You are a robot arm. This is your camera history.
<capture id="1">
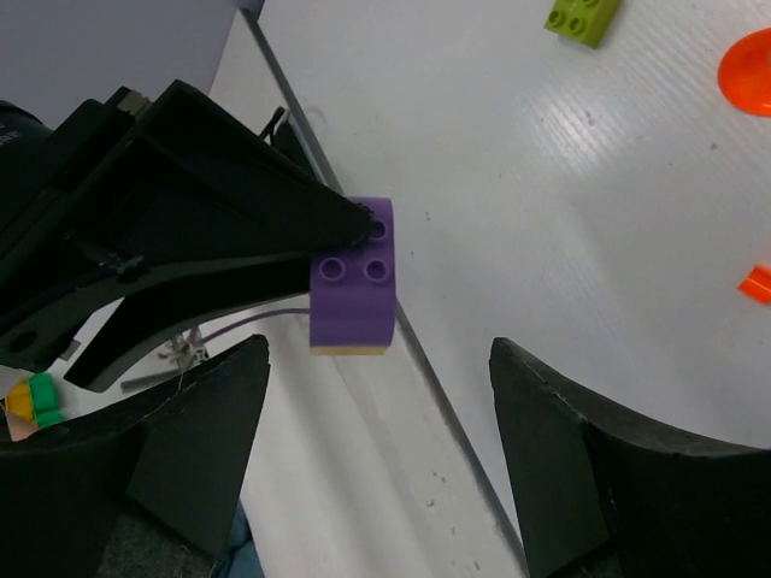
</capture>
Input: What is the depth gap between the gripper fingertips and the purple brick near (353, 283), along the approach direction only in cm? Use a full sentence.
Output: The purple brick near (353, 283) lies ahead of the gripper tips, along the gripper axis, by 3.0 centimetres.
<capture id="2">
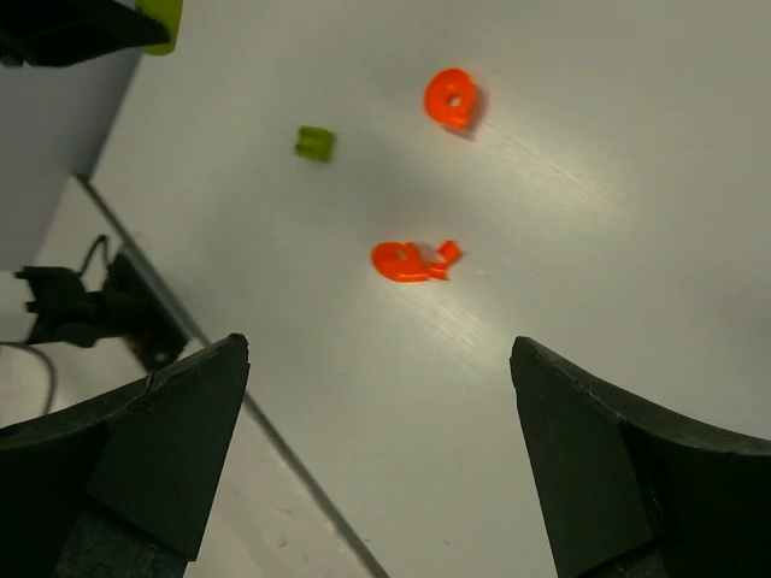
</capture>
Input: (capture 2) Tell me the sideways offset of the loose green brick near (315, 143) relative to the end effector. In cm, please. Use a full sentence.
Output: I need to move sideways to line up with the loose green brick near (315, 143), and the move is 8.0 centimetres to the left.
